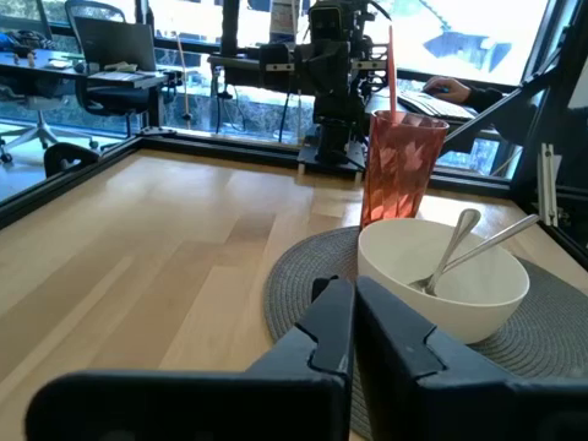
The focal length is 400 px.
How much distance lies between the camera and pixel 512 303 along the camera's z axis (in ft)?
1.049

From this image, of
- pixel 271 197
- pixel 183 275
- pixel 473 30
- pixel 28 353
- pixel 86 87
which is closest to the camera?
pixel 28 353

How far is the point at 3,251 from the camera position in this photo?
0.406m

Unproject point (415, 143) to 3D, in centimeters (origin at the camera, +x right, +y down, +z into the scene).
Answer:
(14.2, -8.9, 45.7)

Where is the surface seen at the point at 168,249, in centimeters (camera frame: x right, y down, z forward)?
(-14.0, 3.2, 44.5)

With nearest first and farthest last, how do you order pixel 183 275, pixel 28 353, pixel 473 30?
1. pixel 28 353
2. pixel 183 275
3. pixel 473 30

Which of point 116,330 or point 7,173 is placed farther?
point 7,173

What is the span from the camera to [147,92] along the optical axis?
2.138 meters

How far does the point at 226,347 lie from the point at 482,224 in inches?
18.24

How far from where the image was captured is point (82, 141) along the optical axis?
2.917m

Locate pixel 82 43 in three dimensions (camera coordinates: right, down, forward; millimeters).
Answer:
(-1010, -847, 1914)

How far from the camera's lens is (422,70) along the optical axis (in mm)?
2917

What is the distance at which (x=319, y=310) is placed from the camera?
80mm

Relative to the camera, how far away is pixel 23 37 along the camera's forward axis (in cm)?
238.3

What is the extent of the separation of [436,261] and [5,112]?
12.634ft

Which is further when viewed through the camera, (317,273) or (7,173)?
(7,173)

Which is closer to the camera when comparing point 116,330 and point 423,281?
point 116,330

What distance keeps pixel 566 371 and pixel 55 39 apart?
332.6cm

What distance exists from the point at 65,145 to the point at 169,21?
8.962 feet

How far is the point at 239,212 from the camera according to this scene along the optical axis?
551 mm

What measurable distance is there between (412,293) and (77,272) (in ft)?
1.035

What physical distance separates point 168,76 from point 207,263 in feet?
6.031

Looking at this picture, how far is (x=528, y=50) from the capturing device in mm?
2807
